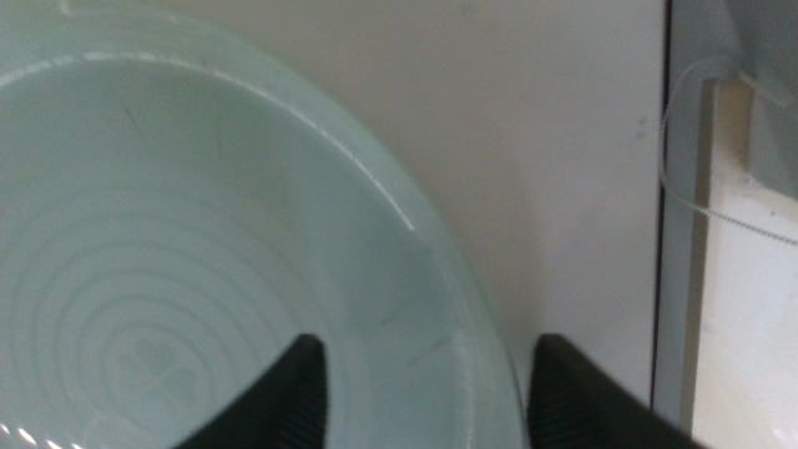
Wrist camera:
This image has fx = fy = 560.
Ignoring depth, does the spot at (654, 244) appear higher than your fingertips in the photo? yes
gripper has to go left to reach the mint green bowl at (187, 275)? yes
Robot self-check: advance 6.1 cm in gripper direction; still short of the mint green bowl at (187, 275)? no
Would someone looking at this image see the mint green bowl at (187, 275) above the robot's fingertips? yes
